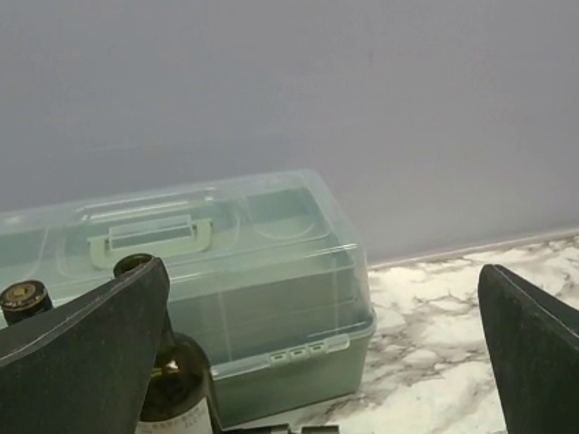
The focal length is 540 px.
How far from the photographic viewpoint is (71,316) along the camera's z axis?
107 mm

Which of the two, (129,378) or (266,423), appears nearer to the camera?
(129,378)

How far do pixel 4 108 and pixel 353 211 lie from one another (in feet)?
1.498

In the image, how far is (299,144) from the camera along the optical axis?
2.368 ft

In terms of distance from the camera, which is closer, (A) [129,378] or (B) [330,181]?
(A) [129,378]

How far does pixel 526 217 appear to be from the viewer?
2.826 feet

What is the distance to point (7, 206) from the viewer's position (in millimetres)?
688

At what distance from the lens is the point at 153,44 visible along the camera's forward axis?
62.6 cm

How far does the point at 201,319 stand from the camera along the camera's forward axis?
50.8cm

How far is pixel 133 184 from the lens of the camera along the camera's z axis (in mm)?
705

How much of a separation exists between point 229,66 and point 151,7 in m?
0.106

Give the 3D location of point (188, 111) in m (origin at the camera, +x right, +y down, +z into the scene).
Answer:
(-0.123, -0.129, 0.672)

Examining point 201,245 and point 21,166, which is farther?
point 21,166

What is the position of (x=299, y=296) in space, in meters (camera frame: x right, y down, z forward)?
(0.010, 0.077, 0.523)

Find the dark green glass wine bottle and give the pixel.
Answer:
(174, 430)

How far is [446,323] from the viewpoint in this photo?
2.342 feet

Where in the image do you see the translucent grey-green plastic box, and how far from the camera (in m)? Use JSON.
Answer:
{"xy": [233, 271], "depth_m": 0.504}

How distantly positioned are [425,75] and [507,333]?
63.7 cm

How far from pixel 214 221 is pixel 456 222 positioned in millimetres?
435
